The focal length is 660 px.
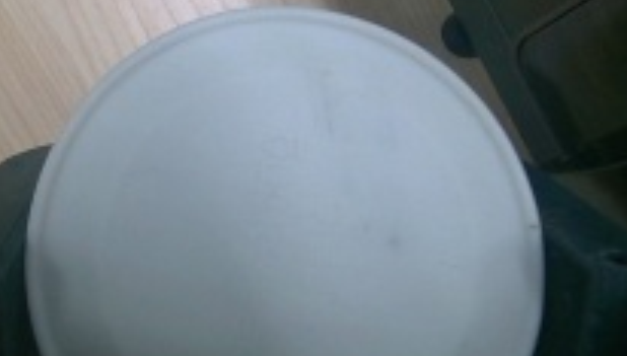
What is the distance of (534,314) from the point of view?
8.4 centimetres

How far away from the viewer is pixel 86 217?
0.250 feet

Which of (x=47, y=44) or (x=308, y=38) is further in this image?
(x=47, y=44)

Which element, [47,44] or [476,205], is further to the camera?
[47,44]

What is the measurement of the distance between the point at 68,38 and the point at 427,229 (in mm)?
248

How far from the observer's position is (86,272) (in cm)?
7.5

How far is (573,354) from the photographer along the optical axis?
0.08m

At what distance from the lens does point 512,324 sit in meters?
0.08

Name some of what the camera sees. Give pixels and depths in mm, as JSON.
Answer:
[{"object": "white cap", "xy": [284, 257], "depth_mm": 80}]

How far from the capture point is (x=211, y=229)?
79 millimetres

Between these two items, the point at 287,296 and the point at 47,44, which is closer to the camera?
the point at 287,296

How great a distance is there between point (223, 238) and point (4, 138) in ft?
0.78

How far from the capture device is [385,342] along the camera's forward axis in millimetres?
81

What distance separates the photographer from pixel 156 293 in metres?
0.08

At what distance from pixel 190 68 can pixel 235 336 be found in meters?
0.03

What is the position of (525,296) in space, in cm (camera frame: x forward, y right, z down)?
(8.4, 2.4, 1.4)

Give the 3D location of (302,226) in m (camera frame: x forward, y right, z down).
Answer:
(0.081, -0.002, 0.006)
